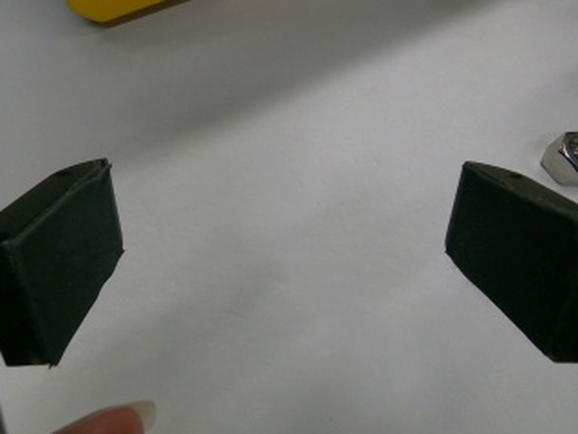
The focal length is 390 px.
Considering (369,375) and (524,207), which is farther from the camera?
(369,375)

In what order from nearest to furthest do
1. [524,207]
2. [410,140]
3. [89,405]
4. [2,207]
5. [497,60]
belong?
[524,207] → [89,405] → [2,207] → [410,140] → [497,60]

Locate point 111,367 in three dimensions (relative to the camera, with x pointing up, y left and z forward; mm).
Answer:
(-52, 61, 130)

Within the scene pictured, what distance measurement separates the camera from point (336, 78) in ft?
0.644

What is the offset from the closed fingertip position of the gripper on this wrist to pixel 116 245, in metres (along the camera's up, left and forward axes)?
(-0.012, 0.040, -0.012)

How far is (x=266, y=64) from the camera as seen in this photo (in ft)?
0.645

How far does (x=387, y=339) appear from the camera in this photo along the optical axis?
0.474ft

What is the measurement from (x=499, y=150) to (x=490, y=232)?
11.9 cm

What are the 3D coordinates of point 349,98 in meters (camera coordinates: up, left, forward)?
(0.057, -0.029, 0.191)

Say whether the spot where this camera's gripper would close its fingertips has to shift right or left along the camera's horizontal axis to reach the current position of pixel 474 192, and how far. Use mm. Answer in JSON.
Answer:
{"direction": "right", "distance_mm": 43}

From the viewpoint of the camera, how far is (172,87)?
0.185 m

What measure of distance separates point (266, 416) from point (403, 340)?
56mm

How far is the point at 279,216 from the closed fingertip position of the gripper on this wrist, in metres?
0.054

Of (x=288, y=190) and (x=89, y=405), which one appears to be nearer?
(x=89, y=405)

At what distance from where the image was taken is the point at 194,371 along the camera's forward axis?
0.436 feet

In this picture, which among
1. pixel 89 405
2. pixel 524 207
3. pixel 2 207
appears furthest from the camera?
pixel 2 207

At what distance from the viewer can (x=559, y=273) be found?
0.070 m

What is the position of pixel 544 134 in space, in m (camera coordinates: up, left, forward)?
(0.039, -0.120, 0.191)

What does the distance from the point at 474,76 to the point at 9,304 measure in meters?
0.217

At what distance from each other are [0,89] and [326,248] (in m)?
0.169

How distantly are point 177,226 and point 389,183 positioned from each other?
0.299 ft

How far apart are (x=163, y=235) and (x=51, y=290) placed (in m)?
0.082

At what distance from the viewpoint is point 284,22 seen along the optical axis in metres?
0.211

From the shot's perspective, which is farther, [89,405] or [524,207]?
[89,405]

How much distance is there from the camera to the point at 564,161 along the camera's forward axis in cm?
17.3

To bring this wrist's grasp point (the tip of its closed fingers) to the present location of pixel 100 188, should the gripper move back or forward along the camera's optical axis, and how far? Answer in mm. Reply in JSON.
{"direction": "back", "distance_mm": 20}

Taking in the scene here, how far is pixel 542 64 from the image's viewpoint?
0.694ft
